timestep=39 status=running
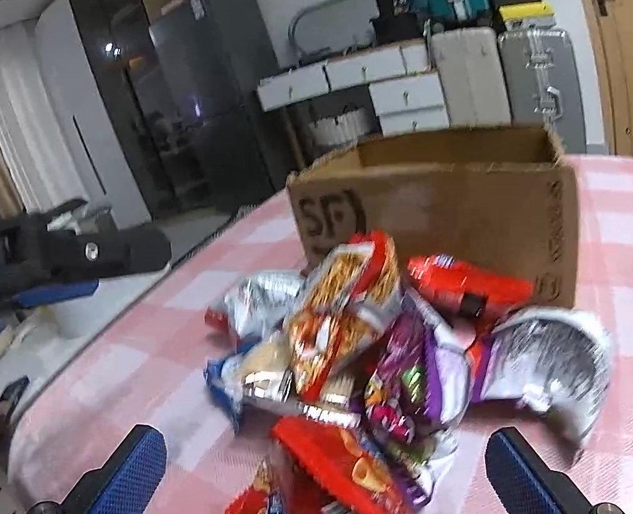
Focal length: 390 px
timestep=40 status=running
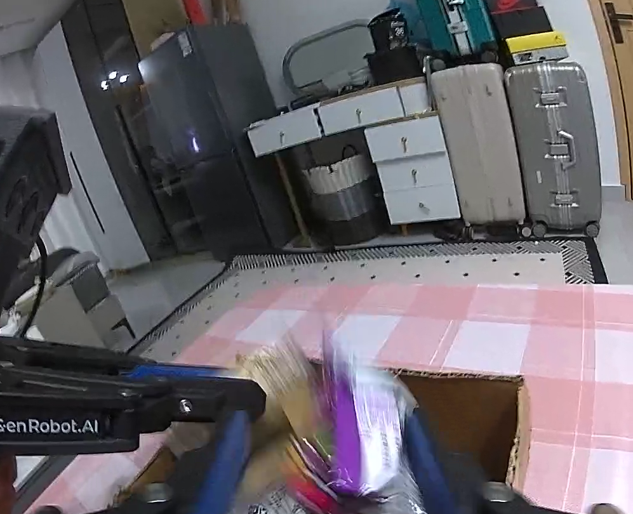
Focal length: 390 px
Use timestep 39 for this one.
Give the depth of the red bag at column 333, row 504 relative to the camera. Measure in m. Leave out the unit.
0.12
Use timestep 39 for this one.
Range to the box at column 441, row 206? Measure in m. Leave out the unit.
0.23
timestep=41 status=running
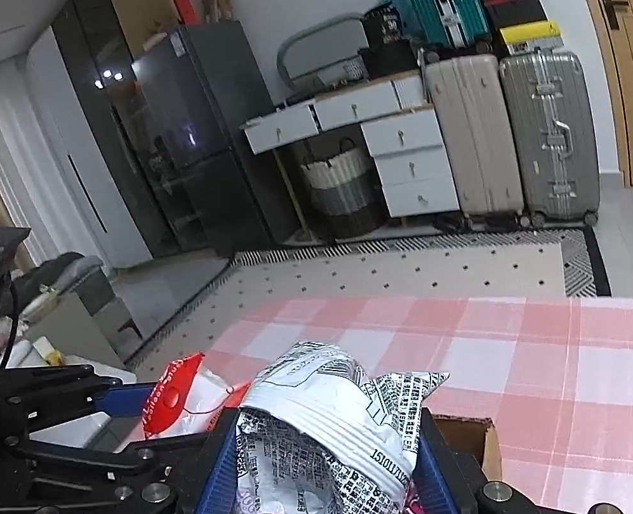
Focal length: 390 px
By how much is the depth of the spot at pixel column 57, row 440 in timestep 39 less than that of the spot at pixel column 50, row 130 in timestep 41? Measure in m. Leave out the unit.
2.78
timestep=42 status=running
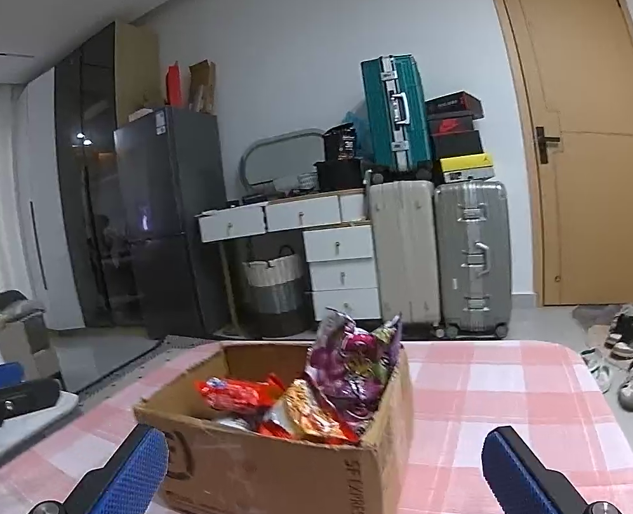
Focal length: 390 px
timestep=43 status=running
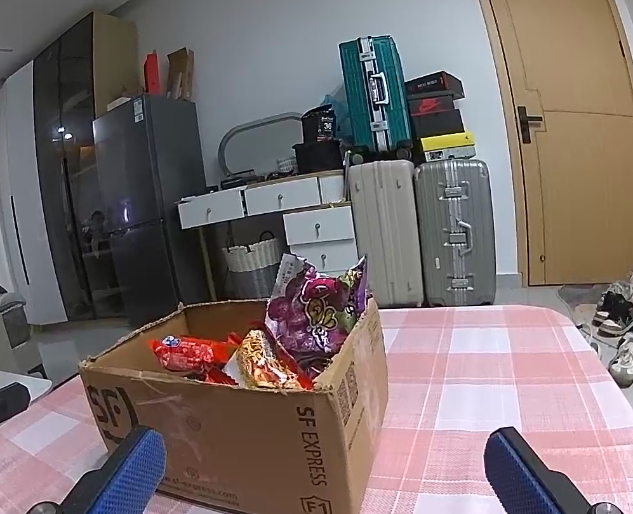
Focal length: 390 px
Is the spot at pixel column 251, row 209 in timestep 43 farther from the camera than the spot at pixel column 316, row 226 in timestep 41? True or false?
False.
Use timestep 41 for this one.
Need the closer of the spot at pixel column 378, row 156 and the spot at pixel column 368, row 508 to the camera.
spot at pixel column 368, row 508
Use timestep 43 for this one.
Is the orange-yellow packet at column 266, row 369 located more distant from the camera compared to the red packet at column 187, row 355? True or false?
False.
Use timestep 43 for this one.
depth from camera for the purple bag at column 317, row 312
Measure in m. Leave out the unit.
0.30
